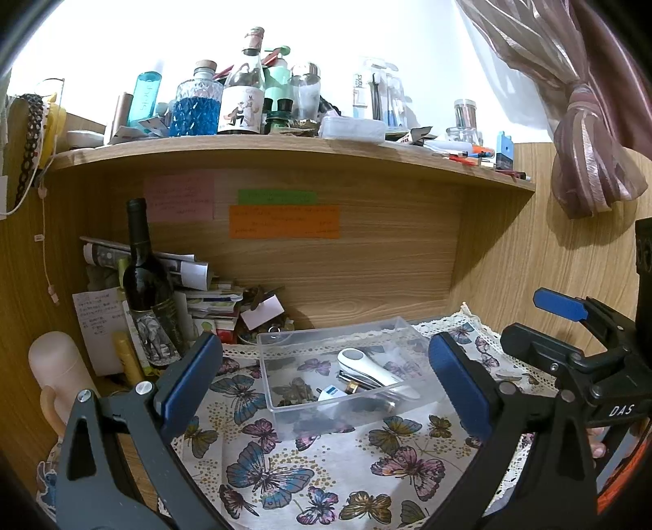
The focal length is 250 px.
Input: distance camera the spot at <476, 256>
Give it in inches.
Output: Approximately 19.9 inches.
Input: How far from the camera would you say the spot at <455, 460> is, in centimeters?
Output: Approximately 20.8 centimeters.
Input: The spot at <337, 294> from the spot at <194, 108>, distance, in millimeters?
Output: Approximately 432 millimeters.
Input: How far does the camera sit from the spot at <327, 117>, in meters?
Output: Approximately 0.209 meters.
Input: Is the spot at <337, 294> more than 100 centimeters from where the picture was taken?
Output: No.
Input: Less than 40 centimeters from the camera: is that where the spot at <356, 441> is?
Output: Yes.
